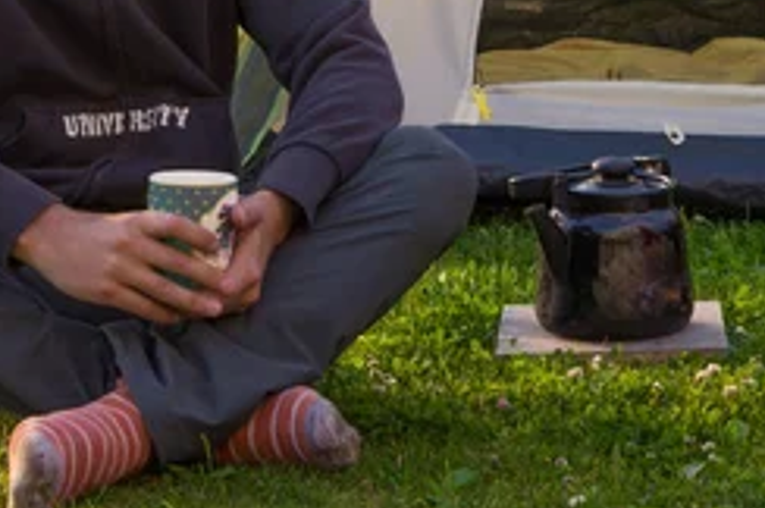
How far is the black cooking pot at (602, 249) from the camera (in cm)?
414.1
